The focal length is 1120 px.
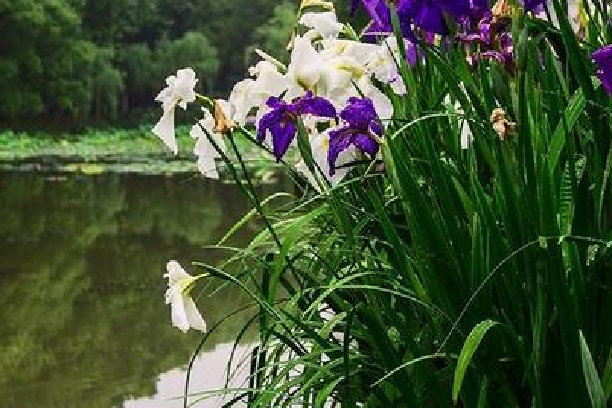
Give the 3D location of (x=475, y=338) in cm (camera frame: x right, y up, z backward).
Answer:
(20, -16, -134)

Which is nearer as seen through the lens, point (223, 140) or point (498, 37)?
point (498, 37)

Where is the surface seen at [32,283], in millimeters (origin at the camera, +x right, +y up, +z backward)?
(-1387, -405, -5799)

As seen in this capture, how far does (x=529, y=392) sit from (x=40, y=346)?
3.11m

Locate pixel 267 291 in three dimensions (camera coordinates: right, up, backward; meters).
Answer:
(-0.07, -0.15, -1.91)

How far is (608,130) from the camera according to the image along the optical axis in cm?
154

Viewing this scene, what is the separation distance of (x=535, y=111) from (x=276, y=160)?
1.74 feet

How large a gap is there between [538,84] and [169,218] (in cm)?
770

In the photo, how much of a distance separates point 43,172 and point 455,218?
50.1ft

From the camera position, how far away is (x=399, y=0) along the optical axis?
1.91 meters

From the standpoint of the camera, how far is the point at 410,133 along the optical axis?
2024mm

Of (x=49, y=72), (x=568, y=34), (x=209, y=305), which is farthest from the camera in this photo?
(x=49, y=72)

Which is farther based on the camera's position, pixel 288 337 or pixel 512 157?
pixel 288 337

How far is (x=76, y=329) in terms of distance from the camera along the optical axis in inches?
184

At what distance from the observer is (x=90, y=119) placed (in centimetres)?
4073

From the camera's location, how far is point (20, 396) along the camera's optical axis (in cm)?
361

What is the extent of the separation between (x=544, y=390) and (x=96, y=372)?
2.70m

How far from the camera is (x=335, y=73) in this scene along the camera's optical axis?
6.24 ft

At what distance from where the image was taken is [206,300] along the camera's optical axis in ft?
17.3

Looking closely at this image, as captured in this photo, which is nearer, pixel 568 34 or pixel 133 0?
pixel 568 34

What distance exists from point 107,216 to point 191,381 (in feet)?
18.9

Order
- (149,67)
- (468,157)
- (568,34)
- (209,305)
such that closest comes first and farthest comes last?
(568,34) < (468,157) < (209,305) < (149,67)

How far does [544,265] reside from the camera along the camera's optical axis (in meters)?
1.42
